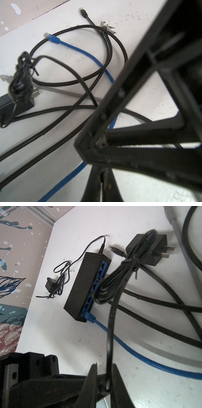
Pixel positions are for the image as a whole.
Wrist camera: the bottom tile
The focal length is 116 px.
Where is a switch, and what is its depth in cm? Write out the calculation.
Location: (81, 285)
Edges: (73, 317), (100, 253)
Size in the image = √((100 − 73)² + (317 − 253)²) = 69 px
True size ≈ 14.0 cm
Distance = focal length × true size / size in the image = 116 × 14.0 / 69 = 23.5 cm
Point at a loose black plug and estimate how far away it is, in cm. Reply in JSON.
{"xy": [115, 249], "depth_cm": 23.2}
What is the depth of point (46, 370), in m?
0.145
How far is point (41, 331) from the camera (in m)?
0.402
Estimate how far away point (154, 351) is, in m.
0.156
